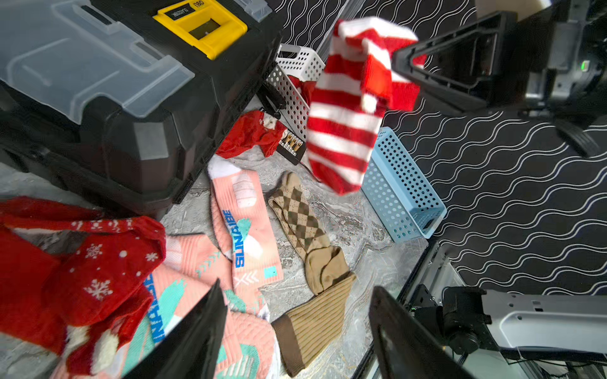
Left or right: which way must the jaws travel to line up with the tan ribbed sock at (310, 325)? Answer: Right.
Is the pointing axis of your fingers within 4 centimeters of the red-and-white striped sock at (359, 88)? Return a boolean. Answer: False
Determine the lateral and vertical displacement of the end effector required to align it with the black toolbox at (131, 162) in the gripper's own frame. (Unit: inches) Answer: Left 5.4 inches, up 0.8 inches.
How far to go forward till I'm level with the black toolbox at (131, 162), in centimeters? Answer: Roughly 9.8 centimeters.
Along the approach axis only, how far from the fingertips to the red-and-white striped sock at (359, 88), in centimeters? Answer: Roughly 13.0 centimeters.
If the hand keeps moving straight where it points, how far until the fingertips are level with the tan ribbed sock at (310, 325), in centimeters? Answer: Roughly 14.0 centimeters.
